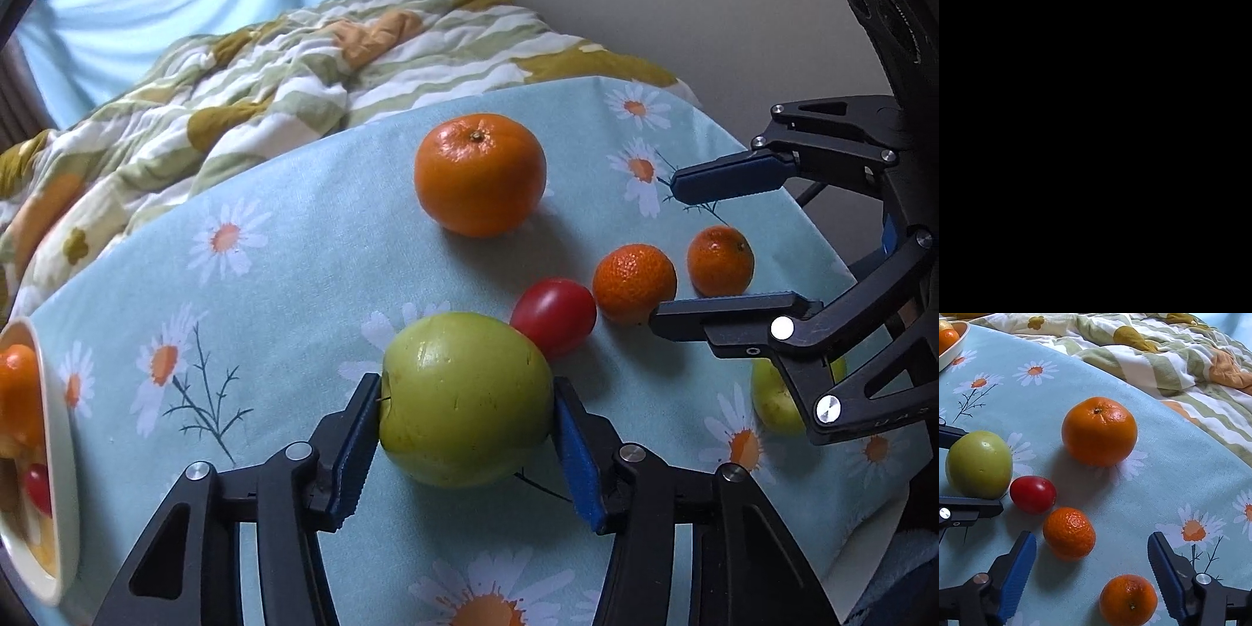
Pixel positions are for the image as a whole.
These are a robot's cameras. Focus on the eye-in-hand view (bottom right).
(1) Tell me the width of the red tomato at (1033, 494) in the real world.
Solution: 3.4 centimetres.
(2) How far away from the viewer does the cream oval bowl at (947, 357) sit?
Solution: 22.2 centimetres.
